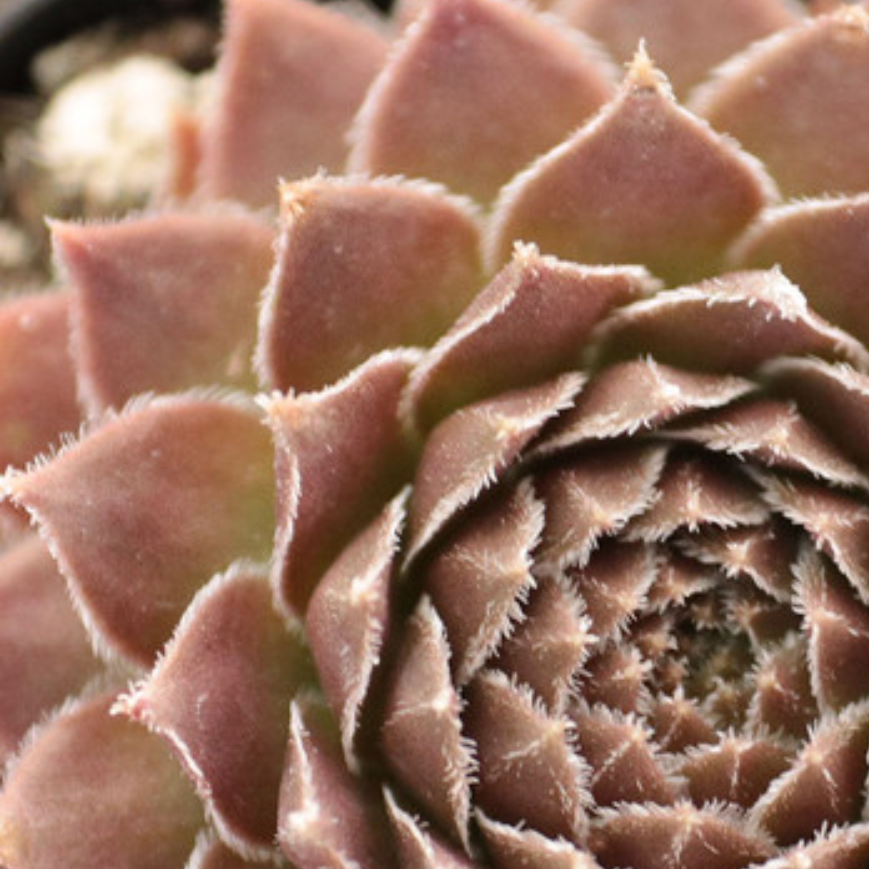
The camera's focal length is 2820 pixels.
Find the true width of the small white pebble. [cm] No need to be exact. ~1 cm
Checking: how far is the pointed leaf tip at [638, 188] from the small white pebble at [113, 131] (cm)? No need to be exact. ~6 cm
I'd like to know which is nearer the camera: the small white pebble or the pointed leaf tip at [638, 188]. The pointed leaf tip
